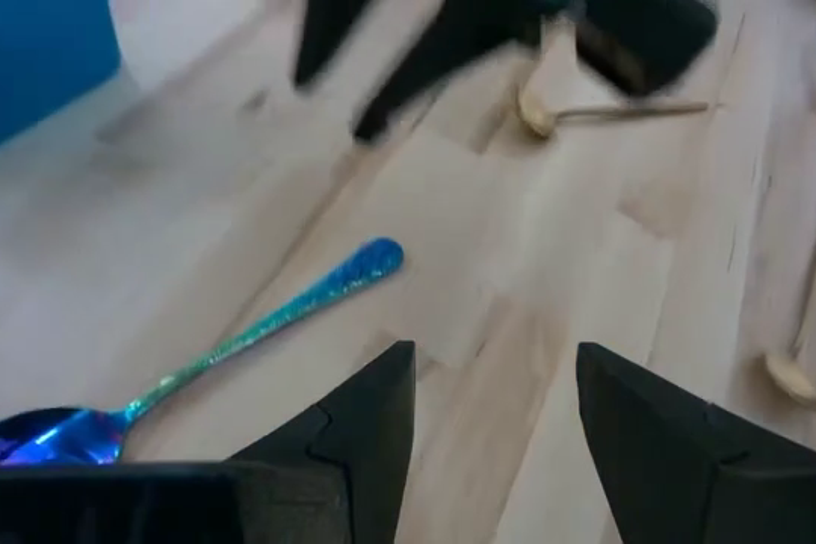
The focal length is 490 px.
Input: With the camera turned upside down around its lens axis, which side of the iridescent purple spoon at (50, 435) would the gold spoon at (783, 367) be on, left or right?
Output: left
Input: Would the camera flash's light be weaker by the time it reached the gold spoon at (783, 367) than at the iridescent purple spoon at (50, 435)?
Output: yes
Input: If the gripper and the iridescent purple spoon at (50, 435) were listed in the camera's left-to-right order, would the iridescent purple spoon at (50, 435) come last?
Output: no
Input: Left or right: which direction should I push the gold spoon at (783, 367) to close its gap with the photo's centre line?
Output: left
